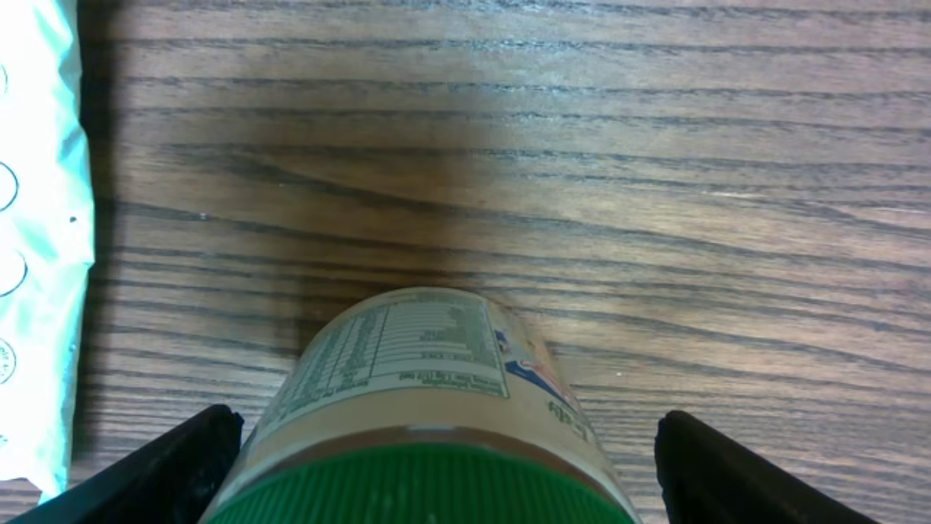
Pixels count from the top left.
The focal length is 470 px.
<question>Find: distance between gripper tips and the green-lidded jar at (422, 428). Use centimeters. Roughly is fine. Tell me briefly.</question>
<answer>The gap is 4 cm.</answer>
